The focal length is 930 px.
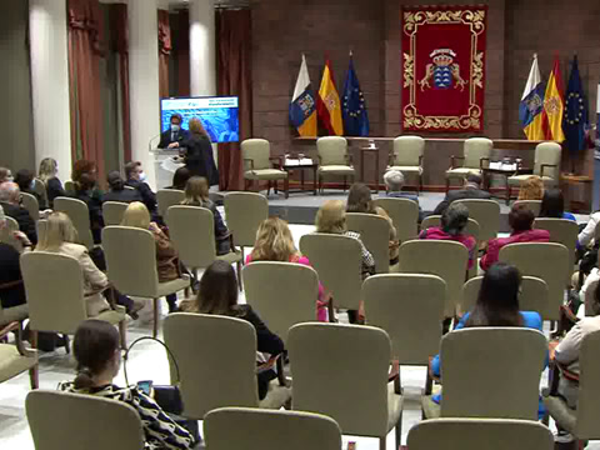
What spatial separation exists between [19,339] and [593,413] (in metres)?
3.00

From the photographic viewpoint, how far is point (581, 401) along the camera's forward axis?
377cm

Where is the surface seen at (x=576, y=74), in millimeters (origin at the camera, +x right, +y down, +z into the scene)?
(3969, -2159, 13404)

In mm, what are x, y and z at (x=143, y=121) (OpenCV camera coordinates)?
(-2325, -1528, 13848)

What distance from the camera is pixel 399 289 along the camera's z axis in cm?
480

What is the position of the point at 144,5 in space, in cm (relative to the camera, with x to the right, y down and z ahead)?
(-229, -323, 1374)

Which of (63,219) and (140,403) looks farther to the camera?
(63,219)

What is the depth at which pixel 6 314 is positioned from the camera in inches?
230

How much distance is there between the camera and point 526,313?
164 inches

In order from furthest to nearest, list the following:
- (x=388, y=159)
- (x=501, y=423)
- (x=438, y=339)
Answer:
1. (x=388, y=159)
2. (x=438, y=339)
3. (x=501, y=423)

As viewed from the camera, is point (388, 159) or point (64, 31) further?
point (388, 159)

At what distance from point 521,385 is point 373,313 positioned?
124 centimetres

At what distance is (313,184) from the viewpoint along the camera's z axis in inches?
573

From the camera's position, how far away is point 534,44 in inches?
553

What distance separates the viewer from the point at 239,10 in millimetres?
15022

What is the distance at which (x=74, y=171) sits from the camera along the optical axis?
9067 mm

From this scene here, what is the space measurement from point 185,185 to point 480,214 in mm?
2627

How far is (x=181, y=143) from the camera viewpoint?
11951 mm

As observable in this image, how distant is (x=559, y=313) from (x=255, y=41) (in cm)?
1002

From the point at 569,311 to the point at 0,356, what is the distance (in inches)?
124

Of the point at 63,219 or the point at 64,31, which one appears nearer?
the point at 63,219

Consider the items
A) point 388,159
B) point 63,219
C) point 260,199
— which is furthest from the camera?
point 388,159

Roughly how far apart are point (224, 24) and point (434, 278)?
1113 cm
